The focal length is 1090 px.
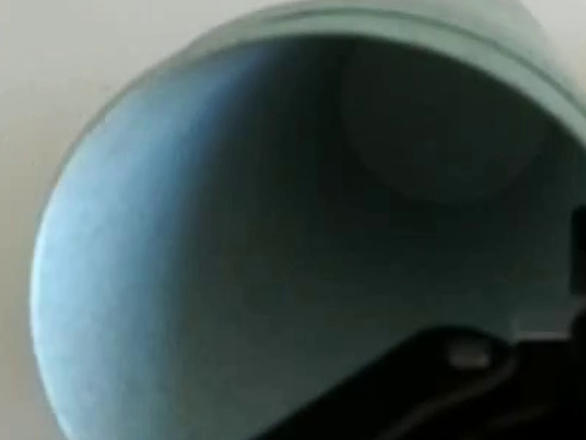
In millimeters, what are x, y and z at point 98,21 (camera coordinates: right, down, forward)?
(-62, -64, 359)

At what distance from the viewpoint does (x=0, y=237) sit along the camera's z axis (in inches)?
14.71

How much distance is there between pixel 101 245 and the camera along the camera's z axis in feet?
0.566

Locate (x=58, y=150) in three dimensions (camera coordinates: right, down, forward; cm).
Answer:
(-7.5, -2.3, 36.9)

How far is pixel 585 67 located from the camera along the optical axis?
37.4cm

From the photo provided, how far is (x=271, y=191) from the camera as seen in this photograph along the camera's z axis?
0.752 ft

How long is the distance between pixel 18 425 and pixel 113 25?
0.140 m

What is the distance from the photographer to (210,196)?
8.07 inches

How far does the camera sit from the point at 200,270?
0.656 ft

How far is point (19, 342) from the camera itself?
1.255 ft

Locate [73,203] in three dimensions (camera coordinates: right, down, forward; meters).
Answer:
(-0.031, -0.003, 0.161)

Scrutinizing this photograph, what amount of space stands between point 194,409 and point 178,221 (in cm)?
3.2

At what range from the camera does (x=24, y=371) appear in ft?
1.263

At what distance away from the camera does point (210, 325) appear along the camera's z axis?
19.8 centimetres
